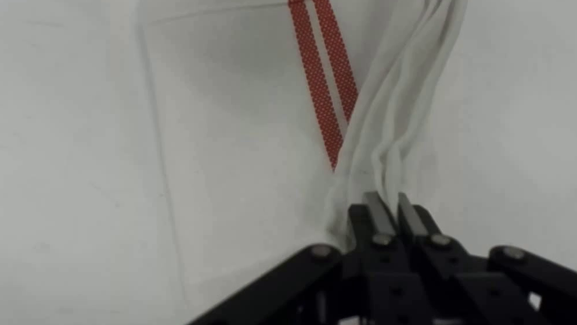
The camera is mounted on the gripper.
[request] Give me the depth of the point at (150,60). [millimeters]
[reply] 212 mm
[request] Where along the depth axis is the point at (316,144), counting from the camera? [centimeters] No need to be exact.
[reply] 24 cm
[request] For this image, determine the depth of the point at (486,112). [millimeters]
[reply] 266 mm
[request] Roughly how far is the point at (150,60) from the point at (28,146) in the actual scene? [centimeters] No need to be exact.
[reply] 7 cm
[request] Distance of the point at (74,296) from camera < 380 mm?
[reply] yes
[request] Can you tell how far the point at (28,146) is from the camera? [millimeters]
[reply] 203 mm
